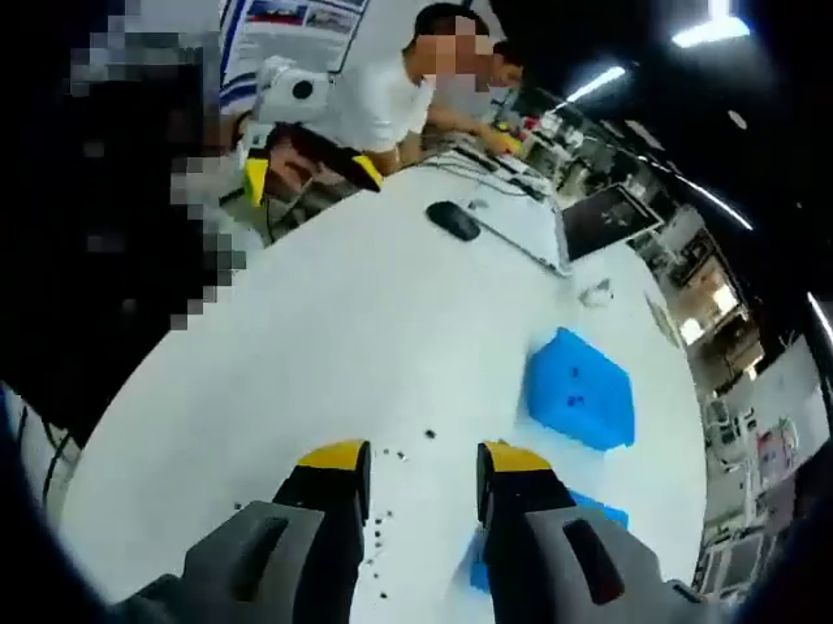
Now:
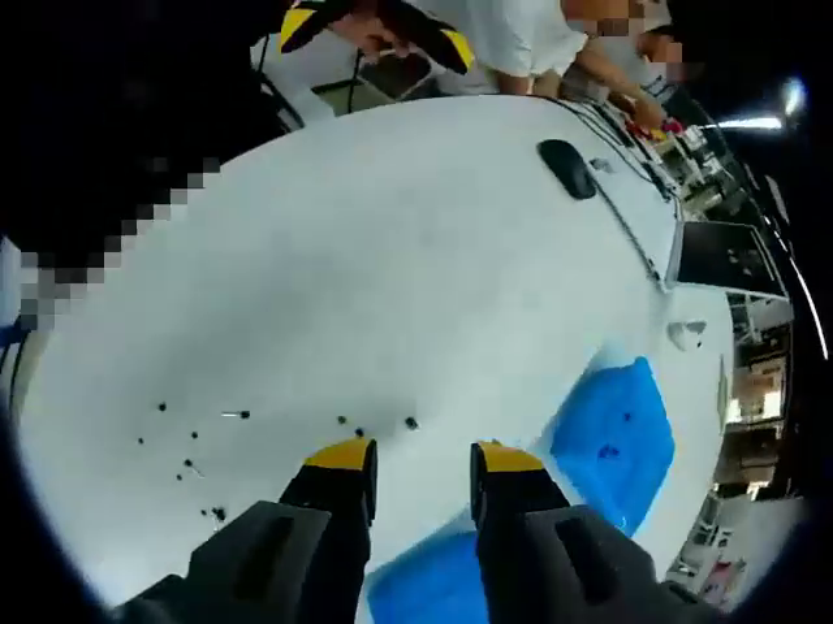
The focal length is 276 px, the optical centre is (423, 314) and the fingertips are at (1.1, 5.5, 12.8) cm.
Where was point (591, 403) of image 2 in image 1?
[541, 373]
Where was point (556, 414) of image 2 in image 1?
[521, 391]
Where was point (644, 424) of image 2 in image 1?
[592, 371]
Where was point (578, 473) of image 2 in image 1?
[560, 423]
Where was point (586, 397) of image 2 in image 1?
[536, 370]
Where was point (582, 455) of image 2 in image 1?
[556, 409]
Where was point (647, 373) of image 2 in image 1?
[573, 337]
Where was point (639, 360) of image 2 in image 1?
[560, 330]
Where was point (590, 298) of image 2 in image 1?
[505, 308]
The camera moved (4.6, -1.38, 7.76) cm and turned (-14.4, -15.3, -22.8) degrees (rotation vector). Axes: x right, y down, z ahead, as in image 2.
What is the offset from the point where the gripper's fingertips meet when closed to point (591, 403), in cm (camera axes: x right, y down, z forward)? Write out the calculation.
In image 1: (541, 373)
Lens distortion: too large to triangulate
Depth by eye: about 20.2 cm
Right of the camera: about 14.9 cm
Down from the camera: about 8.0 cm
Offset = (right, down, depth) - fingertips = (14.9, 8.0, 20.2) - (1.1, 5.5, 12.8) = (13.8, 2.5, 7.4) cm
Between the fingers? no
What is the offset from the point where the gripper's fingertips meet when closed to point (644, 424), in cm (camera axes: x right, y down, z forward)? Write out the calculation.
In image 1: (592, 371)
Lens distortion: too large to triangulate
Depth by eye: about 21.3 cm
Right of the camera: about 24.7 cm
Down from the camera: about 12.3 cm
Offset = (right, down, depth) - fingertips = (24.7, 12.3, 21.3) - (1.1, 5.5, 12.8) = (23.6, 6.8, 8.5) cm
Between the fingers? no
